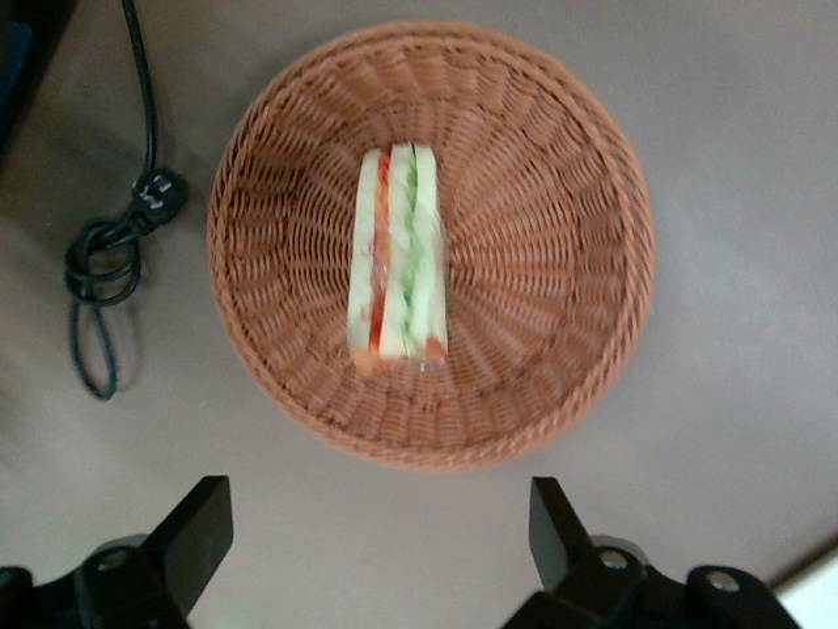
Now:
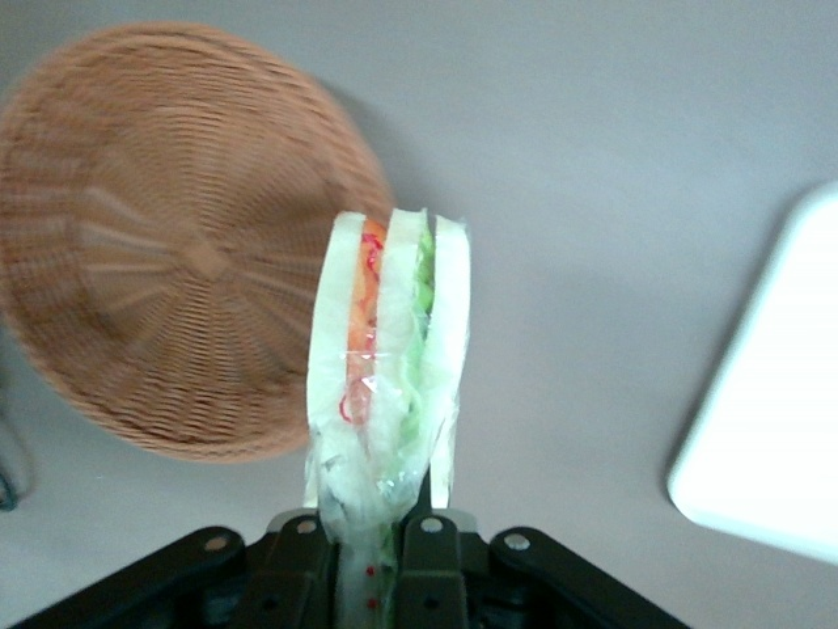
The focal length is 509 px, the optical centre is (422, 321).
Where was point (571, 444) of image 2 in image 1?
[667, 561]
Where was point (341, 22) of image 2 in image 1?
[668, 104]
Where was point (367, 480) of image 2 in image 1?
moved
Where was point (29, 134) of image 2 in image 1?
[320, 80]
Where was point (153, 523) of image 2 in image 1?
[232, 468]
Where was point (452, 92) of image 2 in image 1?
[737, 215]
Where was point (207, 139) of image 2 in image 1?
[480, 153]
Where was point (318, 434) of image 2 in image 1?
moved
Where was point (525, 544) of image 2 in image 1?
on the gripper
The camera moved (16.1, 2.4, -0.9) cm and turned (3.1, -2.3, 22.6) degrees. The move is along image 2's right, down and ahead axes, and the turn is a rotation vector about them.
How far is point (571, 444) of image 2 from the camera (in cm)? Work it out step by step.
Same point in image 1: (667, 561)
Lens distortion: small
Without the rotation = (667, 561) rotated by (-3.1, 2.3, -22.6) degrees = (781, 478)
Parallax in x = 781 - 571 = 210 px
Pixels from centre = 781 - 422 = 359 px
Depth = (focal length * move right - pixels from centre * move ahead) / parallax = (509 * 16.1 - 359 * (-0.9)) / 210 = (8194.9 - (-323.1)) / 210 = 8518 / 210 = 40.6 cm
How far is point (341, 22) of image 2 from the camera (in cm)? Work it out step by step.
Same point in image 1: (668, 104)
Lens distortion: small
Without the rotation = (668, 104) rotated by (-3.1, 2.3, -22.6) degrees = (589, 52)
Parallax in x = 589 - 341 = 248 px
Pixels from centre = 589 - 422 = 167 px
Depth = (focal length * move right - pixels from centre * move ahead) / parallax = (509 * 16.1 - 167 * (-0.9)) / 248 = (8194.9 - (-150.3)) / 248 = 8345.2 / 248 = 33.7 cm
